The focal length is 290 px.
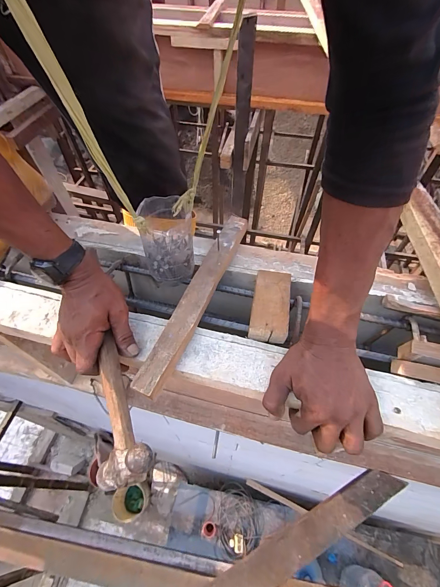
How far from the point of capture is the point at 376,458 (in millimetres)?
620

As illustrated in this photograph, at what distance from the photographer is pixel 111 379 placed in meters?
0.331

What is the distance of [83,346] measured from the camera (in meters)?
0.339

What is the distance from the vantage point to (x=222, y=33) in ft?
3.898

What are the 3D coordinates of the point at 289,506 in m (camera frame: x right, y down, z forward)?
(0.530, 1.608, 2.180)

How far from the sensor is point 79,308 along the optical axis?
1.126ft

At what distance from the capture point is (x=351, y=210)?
0.267 m

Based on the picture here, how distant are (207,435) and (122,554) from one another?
0.648 metres

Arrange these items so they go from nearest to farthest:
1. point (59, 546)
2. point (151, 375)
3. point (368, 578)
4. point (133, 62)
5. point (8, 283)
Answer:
point (151, 375)
point (133, 62)
point (8, 283)
point (59, 546)
point (368, 578)

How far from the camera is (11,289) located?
432mm

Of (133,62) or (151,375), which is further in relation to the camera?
(133,62)

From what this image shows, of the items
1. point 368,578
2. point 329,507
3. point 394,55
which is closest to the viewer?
point 394,55

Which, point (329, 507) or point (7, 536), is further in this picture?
point (7, 536)

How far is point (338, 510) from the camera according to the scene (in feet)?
1.869

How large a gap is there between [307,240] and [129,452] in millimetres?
2357

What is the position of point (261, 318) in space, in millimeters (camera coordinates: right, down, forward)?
(55, 34, 384)

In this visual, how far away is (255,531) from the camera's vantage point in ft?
6.969

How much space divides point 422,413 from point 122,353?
361mm

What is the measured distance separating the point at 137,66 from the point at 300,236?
219.7 centimetres

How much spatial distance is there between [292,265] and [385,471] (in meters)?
0.500

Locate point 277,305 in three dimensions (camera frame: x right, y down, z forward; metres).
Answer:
(0.079, 0.017, 0.394)

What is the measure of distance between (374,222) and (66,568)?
71.50 inches

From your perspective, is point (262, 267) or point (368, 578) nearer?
point (262, 267)
